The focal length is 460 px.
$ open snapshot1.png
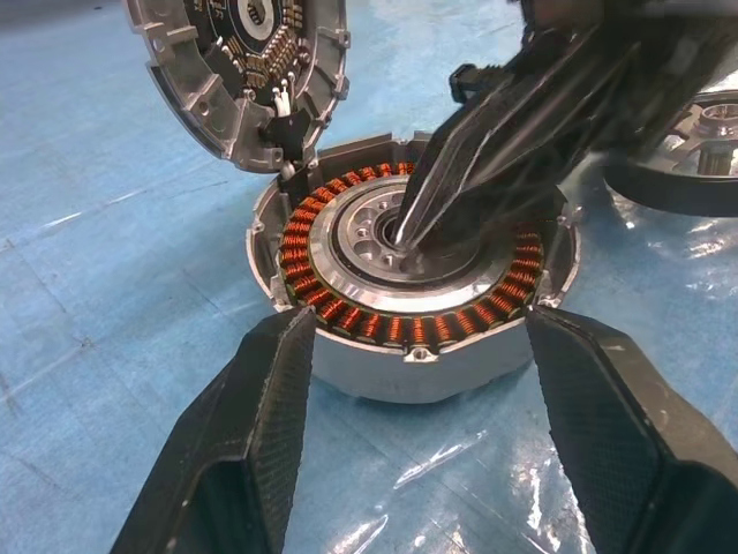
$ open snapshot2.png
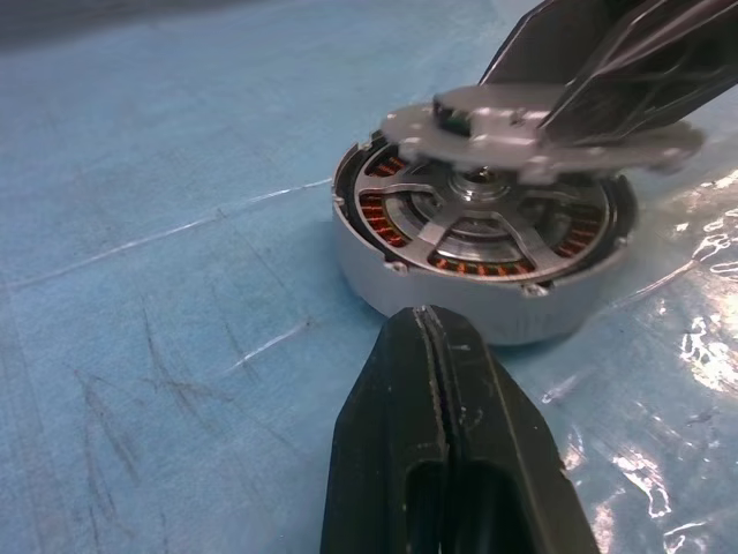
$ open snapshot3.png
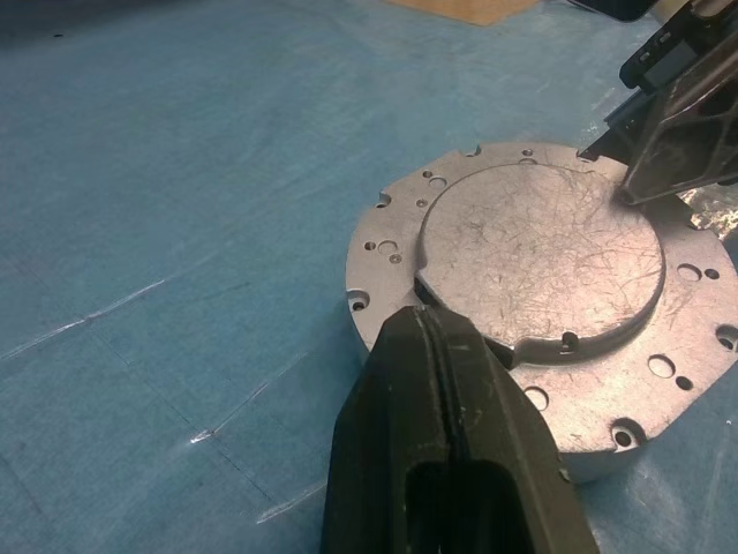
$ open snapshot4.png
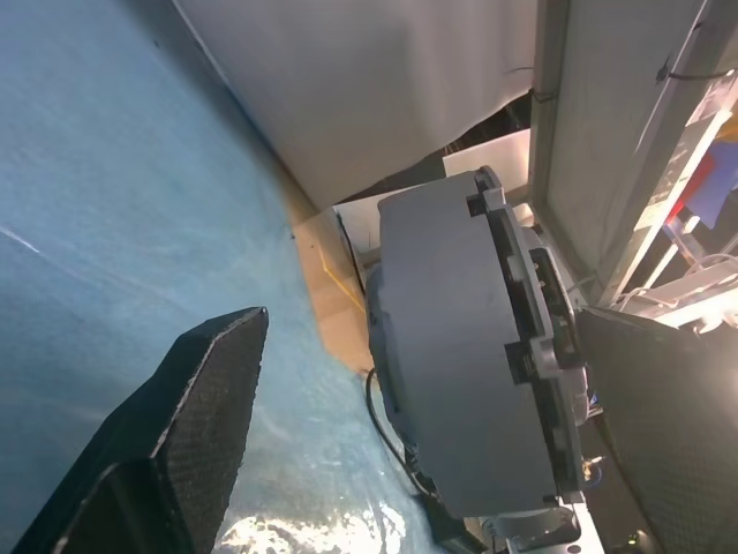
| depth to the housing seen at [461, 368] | 3.9in. |
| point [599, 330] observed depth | 3.5in. |
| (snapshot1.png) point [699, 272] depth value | 6.5in. |
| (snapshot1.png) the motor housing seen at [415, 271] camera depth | 4.9in. |
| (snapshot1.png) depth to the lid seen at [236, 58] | 5.0in. |
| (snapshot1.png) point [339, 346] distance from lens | 4.3in. |
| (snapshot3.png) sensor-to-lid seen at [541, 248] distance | 4.4in. |
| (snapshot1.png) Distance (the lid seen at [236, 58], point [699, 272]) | 6.8in. |
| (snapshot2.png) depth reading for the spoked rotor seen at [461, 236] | 5.1in. |
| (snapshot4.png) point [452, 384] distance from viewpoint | 3.9in. |
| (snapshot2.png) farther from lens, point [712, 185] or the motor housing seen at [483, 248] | Point [712, 185]. |
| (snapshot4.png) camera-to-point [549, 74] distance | 25.2in. |
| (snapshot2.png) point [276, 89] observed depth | 10.8in. |
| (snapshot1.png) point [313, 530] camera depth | 4.3in. |
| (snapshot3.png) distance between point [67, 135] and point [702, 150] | 10.7in. |
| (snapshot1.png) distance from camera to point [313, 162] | 6.1in. |
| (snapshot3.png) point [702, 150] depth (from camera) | 4.6in. |
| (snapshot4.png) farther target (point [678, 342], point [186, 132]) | Point [186, 132]. |
